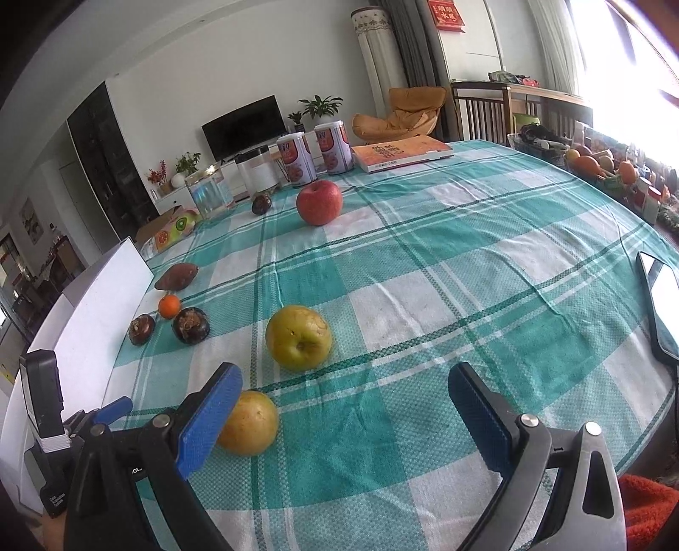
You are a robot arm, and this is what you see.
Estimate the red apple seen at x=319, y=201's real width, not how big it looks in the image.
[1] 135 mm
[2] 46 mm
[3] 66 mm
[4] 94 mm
[3]
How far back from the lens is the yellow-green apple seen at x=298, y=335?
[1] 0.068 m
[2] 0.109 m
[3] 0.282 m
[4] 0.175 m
[4]
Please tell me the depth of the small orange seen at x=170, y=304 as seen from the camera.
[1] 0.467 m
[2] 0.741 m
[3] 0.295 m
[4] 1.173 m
[3]
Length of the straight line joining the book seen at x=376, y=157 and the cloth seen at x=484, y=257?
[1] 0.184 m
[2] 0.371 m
[2]
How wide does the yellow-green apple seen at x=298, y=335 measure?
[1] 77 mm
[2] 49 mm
[2]
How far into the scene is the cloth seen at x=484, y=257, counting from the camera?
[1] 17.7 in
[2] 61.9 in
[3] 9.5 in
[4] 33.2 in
[3]
